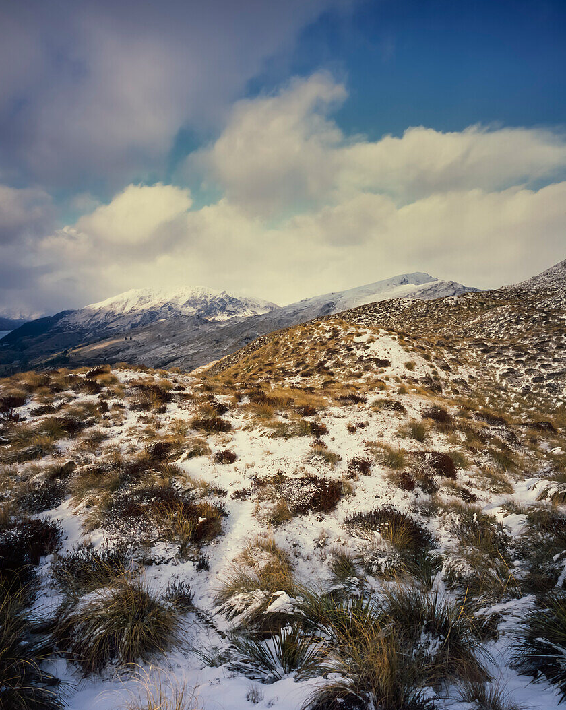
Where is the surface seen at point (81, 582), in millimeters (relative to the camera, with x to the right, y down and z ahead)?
(-3355, 3807, 4413)

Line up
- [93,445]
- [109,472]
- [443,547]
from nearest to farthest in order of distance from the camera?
1. [443,547]
2. [109,472]
3. [93,445]

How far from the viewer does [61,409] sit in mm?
10910

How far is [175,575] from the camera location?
4.83 m

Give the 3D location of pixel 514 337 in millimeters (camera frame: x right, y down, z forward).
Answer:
(20143, -1348, 23809)

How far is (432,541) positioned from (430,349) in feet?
65.1

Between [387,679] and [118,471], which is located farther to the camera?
[118,471]

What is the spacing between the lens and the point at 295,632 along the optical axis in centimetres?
367

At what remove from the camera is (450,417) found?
1234cm

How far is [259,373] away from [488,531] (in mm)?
20682

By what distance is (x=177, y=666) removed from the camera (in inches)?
138

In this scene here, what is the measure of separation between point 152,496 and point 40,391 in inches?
389

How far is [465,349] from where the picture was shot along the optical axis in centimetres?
2359

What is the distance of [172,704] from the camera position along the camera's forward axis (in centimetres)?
292

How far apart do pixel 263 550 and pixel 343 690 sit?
8.83 feet

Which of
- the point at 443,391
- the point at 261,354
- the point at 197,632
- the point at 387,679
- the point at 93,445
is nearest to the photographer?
the point at 387,679

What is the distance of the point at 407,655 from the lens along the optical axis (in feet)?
10.8

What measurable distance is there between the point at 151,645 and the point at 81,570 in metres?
1.93

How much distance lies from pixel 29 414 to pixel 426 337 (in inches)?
1228

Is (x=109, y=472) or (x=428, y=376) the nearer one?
(x=109, y=472)

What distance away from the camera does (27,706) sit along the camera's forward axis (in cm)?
281

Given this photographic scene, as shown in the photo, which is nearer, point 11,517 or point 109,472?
point 11,517

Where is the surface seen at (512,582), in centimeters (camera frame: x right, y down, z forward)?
(388, 387, 451)
